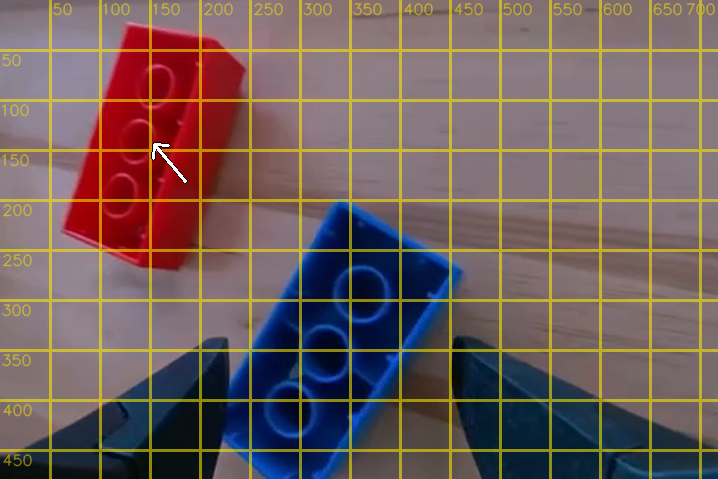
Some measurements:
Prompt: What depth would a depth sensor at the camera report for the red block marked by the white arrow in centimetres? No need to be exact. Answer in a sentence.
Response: Looking through the camera, the red block marked by the white arrow is about 13cm away.

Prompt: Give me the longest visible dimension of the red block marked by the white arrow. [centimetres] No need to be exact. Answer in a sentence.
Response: Based on the photo, the length of the red block marked by the white arrow is estimated at 6cm.

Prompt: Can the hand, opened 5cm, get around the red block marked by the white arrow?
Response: yes

